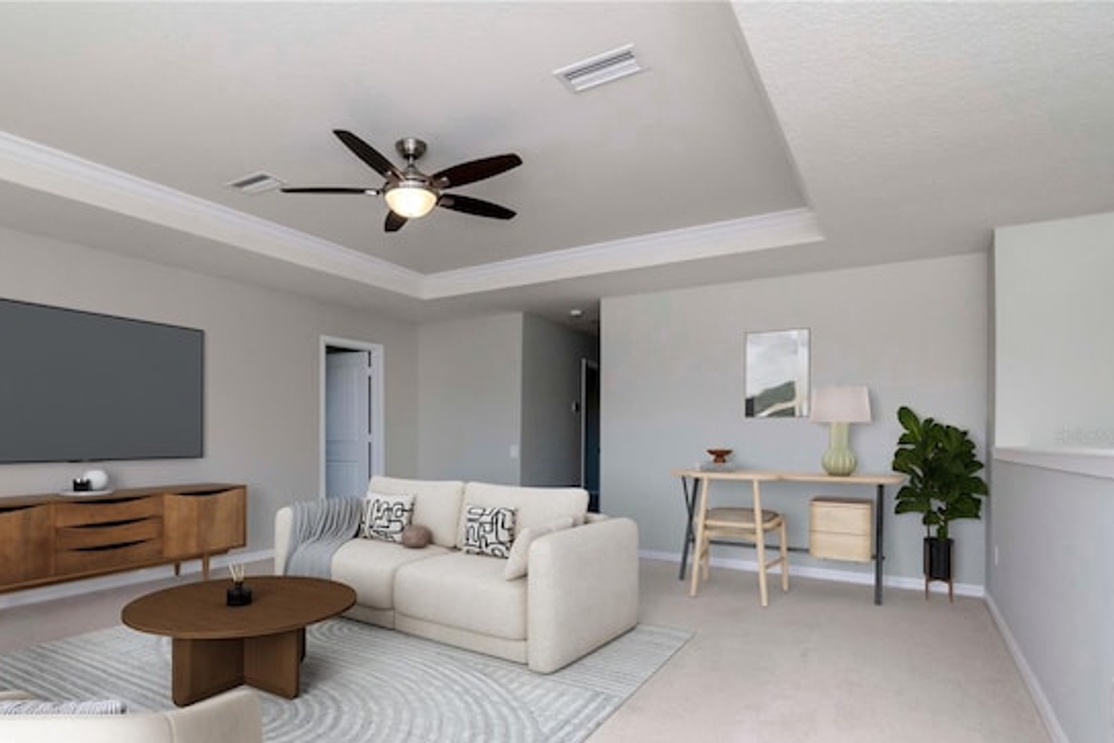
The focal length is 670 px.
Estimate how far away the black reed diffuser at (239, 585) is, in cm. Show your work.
Edge pixels: (239, 564), (239, 606)
Real size ~ 18.9 cm
Size in pixels = 606 - 564 = 42 px
Distance = focal length * real size / size in pixels = 670 * 18.9 / 42 = 301.5 cm
